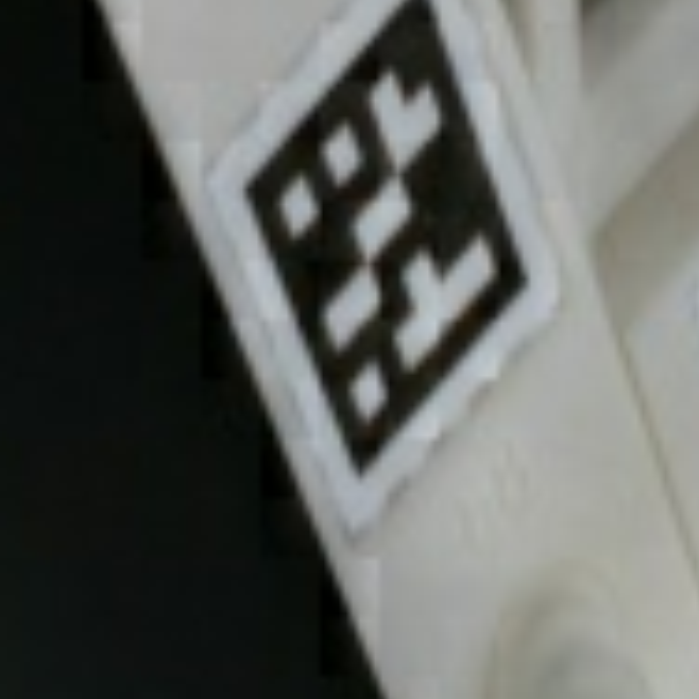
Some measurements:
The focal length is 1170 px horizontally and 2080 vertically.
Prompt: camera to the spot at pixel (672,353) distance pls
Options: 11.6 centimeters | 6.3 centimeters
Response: 11.6 centimeters

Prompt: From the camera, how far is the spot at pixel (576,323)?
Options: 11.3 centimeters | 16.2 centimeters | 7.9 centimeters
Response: 11.3 centimeters

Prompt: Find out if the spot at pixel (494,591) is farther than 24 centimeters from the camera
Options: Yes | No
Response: No

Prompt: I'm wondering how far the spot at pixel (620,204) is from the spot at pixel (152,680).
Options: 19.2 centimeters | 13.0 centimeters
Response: 13.0 centimeters

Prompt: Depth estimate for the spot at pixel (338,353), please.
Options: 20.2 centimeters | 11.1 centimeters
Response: 11.1 centimeters

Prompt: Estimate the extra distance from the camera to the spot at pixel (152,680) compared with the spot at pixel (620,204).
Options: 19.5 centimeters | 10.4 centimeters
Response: 10.4 centimeters

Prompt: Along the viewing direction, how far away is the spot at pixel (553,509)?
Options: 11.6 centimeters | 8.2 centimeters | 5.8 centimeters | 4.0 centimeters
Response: 11.6 centimeters

